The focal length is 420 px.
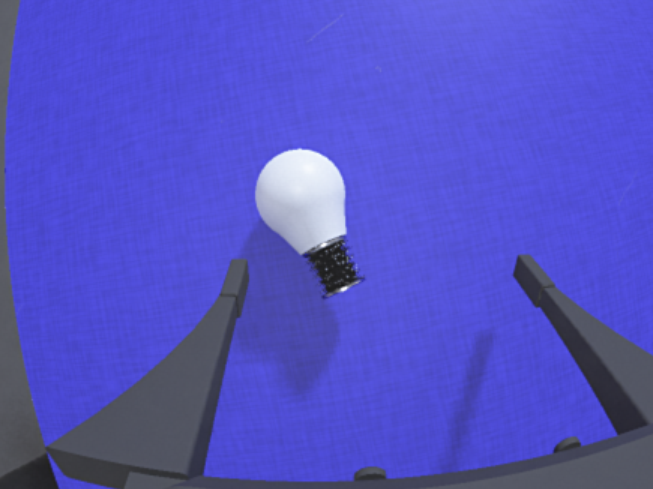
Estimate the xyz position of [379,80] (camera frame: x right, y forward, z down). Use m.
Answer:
(0.022, 0.164, -0.068)

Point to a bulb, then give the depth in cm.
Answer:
(309, 213), 13.2 cm

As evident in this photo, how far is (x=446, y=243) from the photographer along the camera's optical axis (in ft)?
0.52

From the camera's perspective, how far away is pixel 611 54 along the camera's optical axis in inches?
6.40

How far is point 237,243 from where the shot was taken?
0.526 feet

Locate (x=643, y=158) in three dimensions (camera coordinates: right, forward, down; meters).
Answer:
(0.152, 0.158, -0.037)

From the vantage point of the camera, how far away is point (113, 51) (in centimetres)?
16.9

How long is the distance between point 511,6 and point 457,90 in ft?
0.20

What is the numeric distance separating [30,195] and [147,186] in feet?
0.22

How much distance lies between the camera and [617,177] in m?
0.16

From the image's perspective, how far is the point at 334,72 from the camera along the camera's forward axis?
16.5 cm

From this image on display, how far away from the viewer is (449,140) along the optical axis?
161mm

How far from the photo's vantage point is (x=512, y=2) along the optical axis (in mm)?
166

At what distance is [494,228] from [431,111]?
0.177 feet
